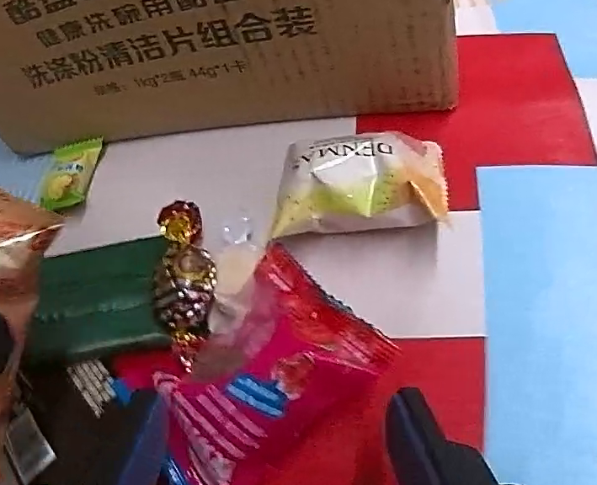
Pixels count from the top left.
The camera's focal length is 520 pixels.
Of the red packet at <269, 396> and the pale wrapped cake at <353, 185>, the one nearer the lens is the red packet.
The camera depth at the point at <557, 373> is 13.9 cm.
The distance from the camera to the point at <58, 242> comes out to 22.2 cm.
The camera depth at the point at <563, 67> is 20.3 cm.
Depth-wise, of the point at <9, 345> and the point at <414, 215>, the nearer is the point at <9, 345>.
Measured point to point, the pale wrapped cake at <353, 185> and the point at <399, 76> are 5.5 cm apart.
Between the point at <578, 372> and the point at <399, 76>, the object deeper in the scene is the point at <399, 76>.
